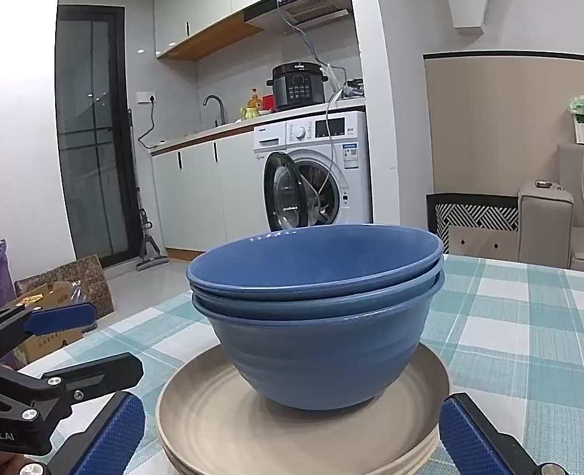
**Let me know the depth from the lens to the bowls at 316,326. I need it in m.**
Approximately 0.160 m.

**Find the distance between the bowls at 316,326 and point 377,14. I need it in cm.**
Approximately 159.3 cm.

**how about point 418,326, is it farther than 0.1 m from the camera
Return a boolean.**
True

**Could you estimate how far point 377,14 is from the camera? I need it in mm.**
Approximately 1324 mm.

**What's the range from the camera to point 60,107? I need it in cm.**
Approximately 207.6 cm.

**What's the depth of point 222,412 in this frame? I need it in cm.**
Approximately 23.4 cm.

